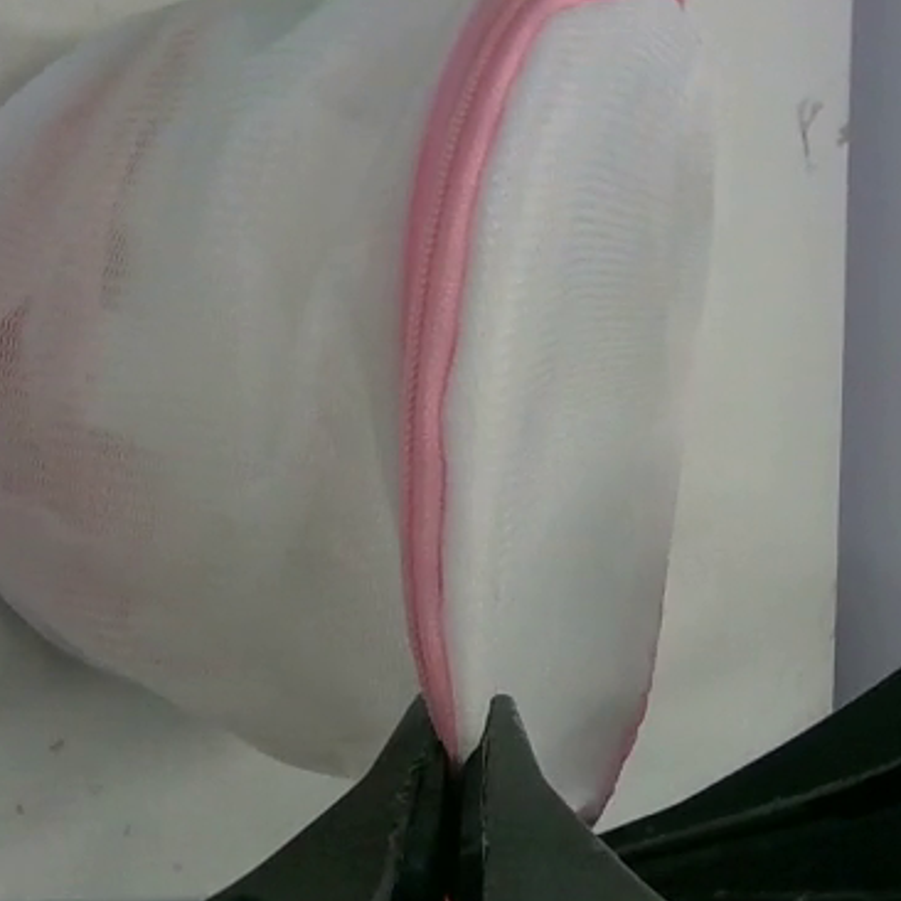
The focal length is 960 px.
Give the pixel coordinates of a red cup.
Can't see any red cup
Find a faint pink tint. Give the pixel, then the depth in inches.
<50, 368>, 6.4 in
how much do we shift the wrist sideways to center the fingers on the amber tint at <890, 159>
No amber tint visible
